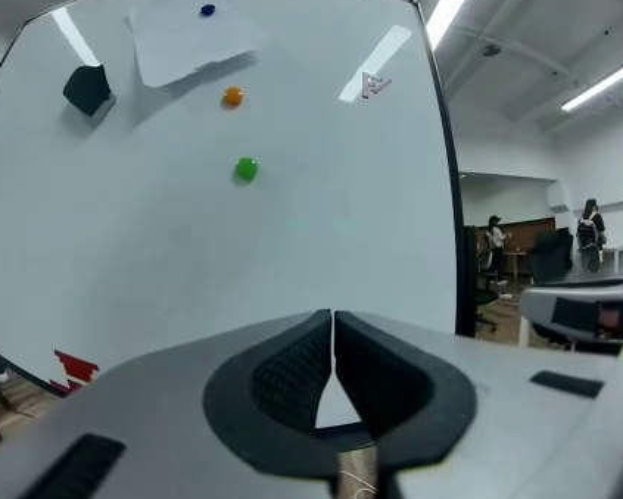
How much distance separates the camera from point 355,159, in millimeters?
Approximately 310 millimeters.
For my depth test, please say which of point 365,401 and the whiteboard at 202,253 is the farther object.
The whiteboard at 202,253.
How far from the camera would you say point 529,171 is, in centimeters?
Approximately 312 centimeters.
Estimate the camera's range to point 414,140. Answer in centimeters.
Approximately 32 centimeters.
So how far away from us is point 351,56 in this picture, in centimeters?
Approximately 30 centimeters.
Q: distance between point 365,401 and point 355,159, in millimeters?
Approximately 301 millimeters.
